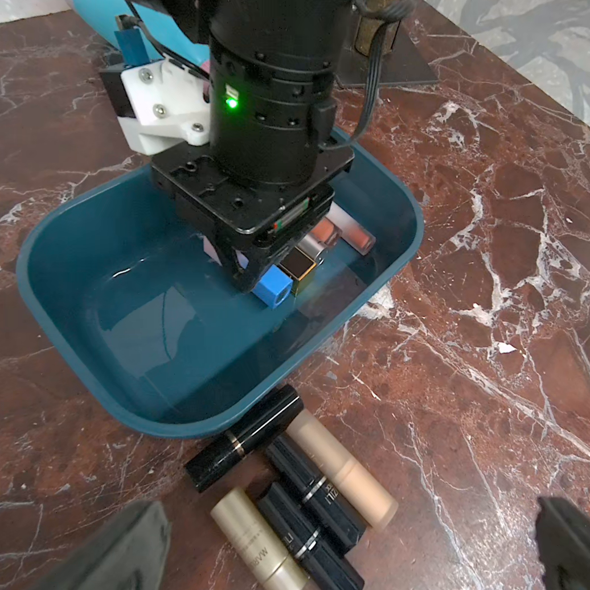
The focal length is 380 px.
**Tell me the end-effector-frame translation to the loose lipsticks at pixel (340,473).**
left: 0.5 cm, down: 11.4 cm, forward: 10.9 cm

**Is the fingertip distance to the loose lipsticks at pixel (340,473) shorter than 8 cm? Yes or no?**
no

